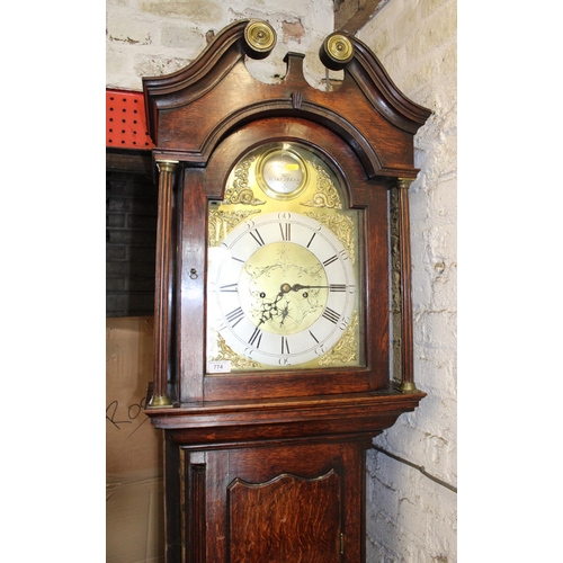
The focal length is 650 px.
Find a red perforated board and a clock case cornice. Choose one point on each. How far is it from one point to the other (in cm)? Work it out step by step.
Red perforated board: at (126, 121), depth ≈ 159.4 cm
Clock case cornice: at (285, 97), depth ≈ 125.6 cm
Difference across the image ≈ 38.7 cm
Depth difference = 159.4 - 125.6 = 33.8 cm
Distance = sqrt(difference across the image^2 + depth difference^2) = sqrt(38.7^2 + 33.8^2) = 51.4 cm
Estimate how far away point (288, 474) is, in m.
1.29
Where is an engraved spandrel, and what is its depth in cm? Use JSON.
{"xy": [343, 346], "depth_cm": 131.3}
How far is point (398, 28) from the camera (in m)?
1.49
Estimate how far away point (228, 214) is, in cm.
126.4
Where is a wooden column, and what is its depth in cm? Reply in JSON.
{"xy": [162, 284], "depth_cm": 119.8}
